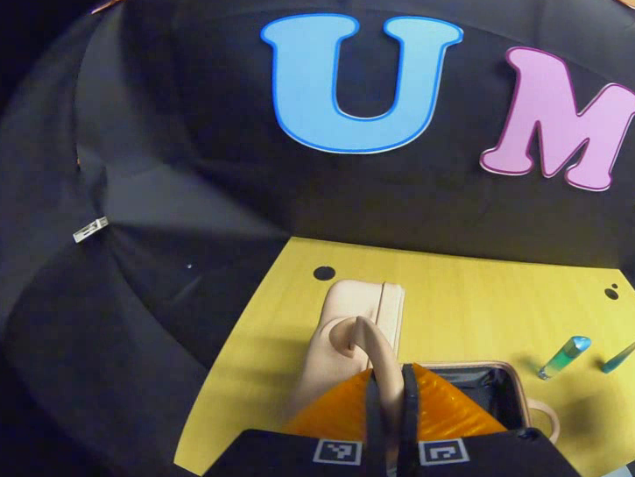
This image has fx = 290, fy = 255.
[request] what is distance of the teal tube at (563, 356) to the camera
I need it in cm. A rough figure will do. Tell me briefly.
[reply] Depth: 31 cm.
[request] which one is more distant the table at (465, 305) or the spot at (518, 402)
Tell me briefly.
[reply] It would be the table at (465, 305).
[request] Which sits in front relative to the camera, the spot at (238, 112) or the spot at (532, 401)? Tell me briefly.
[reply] The spot at (532, 401) is the nearer one.
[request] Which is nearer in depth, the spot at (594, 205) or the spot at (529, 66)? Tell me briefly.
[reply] The spot at (529, 66) is nearer.
